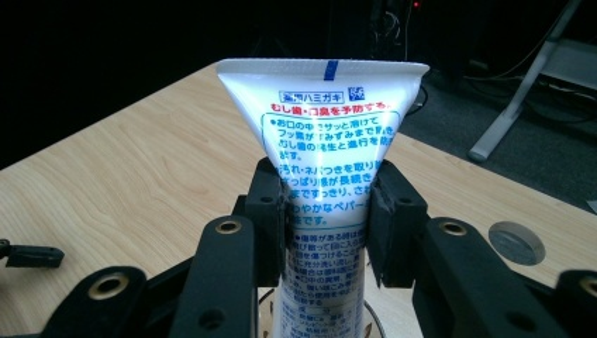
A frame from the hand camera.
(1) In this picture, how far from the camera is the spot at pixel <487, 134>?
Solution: 1352 mm
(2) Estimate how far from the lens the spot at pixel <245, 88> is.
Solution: 90 mm
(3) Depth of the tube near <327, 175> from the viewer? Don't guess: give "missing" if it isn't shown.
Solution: 88 mm
